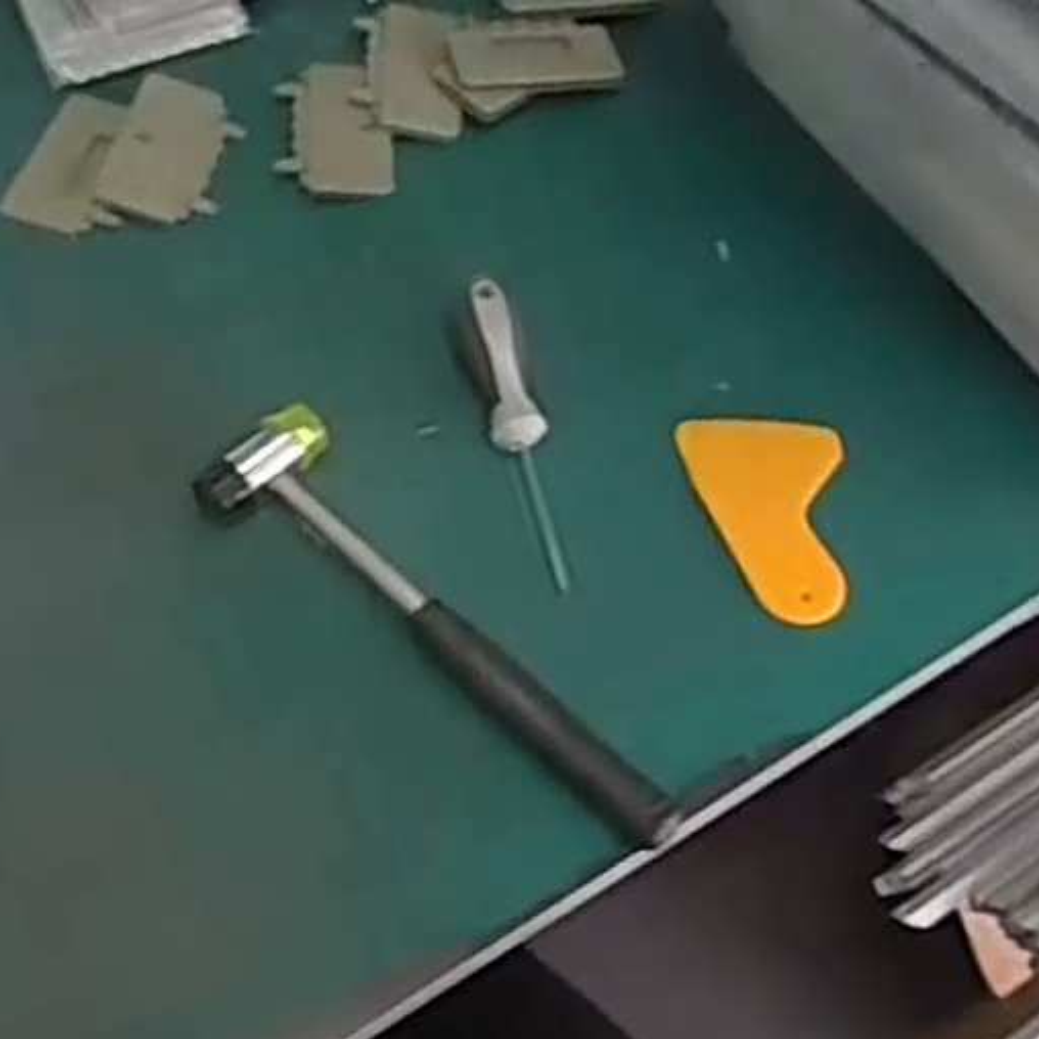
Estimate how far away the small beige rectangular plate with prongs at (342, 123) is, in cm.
78.2
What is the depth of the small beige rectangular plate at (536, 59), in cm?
79.6
